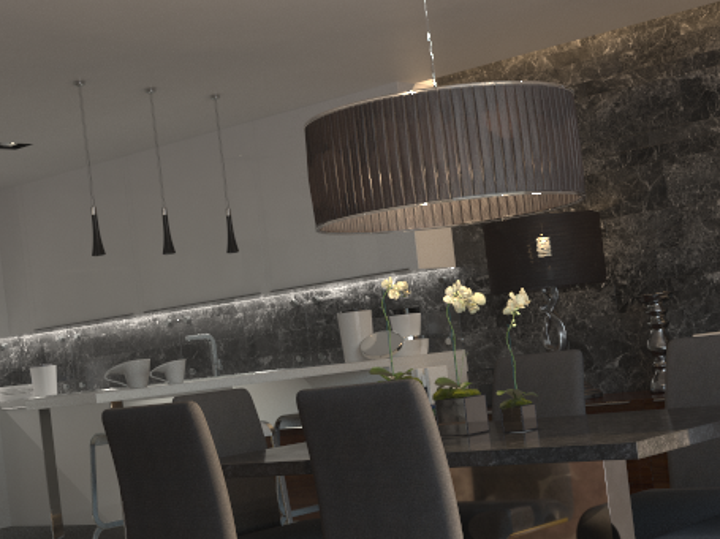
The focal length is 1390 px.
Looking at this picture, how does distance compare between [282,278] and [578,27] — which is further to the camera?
[282,278]

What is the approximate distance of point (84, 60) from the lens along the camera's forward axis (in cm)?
633

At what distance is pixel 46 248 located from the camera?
9610 millimetres

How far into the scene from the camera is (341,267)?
795 cm

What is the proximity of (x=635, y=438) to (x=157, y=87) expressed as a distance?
4.38 metres

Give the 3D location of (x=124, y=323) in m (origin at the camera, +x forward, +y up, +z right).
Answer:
(9.61, -0.37, -1.63)

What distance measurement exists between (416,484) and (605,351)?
14.3 ft

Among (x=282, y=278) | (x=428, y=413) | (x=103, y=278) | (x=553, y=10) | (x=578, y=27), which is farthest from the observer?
(x=103, y=278)

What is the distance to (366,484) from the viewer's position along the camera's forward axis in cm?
315

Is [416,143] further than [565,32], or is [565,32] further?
[565,32]

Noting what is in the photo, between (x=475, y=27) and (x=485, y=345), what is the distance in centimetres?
195

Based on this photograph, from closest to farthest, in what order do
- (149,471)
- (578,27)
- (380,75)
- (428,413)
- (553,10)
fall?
1. (428,413)
2. (149,471)
3. (553,10)
4. (578,27)
5. (380,75)

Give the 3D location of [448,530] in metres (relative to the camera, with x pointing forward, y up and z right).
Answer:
(3.04, -0.57, 0.19)

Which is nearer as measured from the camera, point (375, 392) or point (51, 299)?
point (375, 392)

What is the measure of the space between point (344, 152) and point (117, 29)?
2.30 meters

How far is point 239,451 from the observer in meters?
4.77

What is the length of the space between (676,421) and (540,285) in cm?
317

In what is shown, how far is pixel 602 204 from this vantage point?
728cm

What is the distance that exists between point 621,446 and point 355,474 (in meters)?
0.61

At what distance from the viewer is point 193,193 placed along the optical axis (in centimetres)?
868

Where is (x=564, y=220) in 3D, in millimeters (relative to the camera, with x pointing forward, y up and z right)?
(6854, 238, 999)

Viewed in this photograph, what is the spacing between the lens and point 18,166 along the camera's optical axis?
8.98 meters

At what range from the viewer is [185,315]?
30.3 feet
